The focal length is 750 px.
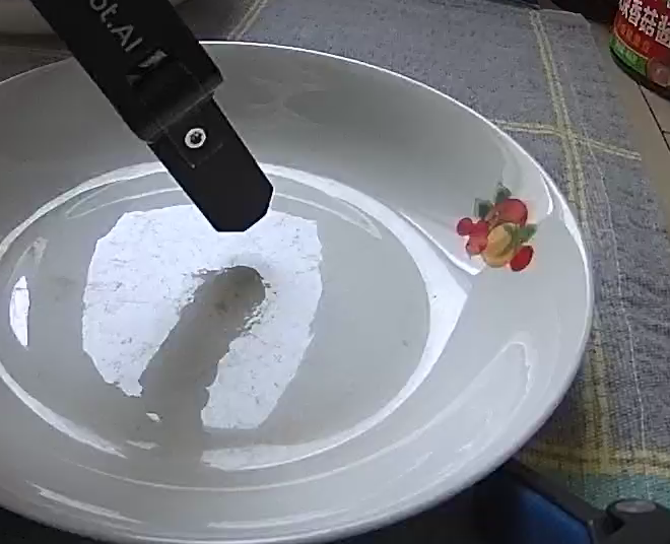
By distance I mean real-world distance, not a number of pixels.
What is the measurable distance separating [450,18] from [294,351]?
253mm

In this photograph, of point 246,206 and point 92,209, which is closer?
point 246,206

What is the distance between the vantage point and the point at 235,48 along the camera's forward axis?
0.757 feet

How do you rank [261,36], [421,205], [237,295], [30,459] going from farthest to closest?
[261,36], [421,205], [237,295], [30,459]

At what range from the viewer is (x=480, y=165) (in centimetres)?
20.8

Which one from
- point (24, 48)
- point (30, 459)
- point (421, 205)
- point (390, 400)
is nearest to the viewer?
point (30, 459)

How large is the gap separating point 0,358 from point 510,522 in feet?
0.371

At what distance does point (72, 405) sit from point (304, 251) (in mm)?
78

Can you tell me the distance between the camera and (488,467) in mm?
113

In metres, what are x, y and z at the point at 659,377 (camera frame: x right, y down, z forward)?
(0.087, 0.027, 0.187)

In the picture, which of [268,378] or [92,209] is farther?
[92,209]

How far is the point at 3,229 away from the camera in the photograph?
0.190 meters

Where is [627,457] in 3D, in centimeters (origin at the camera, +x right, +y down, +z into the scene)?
(7.0, 4.3, 16.5)

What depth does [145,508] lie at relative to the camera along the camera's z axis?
5.04 inches

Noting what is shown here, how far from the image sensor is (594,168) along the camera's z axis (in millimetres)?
265

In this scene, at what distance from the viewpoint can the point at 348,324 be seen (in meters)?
0.181

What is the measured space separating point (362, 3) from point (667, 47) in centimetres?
15.4

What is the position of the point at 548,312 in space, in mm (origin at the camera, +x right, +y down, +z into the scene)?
(46, 8, 156)

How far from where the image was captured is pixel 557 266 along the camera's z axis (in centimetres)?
16.9

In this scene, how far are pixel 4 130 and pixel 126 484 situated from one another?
0.389 ft

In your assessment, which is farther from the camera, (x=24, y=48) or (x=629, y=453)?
(x=24, y=48)

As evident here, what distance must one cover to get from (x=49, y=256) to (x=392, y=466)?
0.106 meters

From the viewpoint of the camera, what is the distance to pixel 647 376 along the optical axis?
18.6 centimetres
